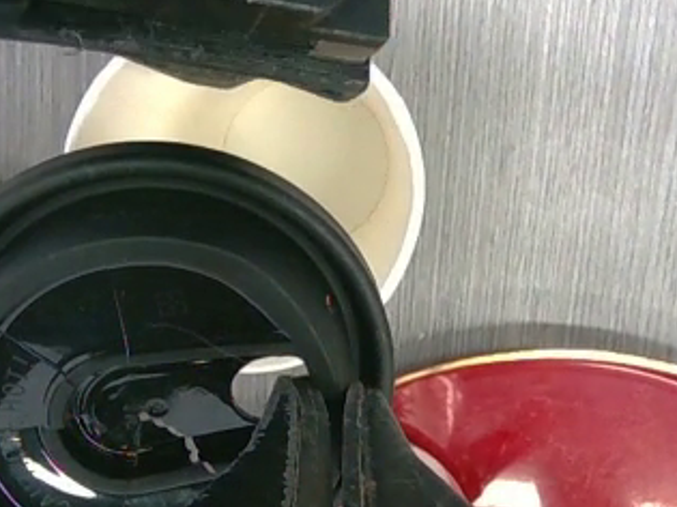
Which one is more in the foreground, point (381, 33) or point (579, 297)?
point (381, 33)
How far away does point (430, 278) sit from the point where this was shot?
31.3cm
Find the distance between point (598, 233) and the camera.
30.4cm
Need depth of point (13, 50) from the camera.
31.6cm
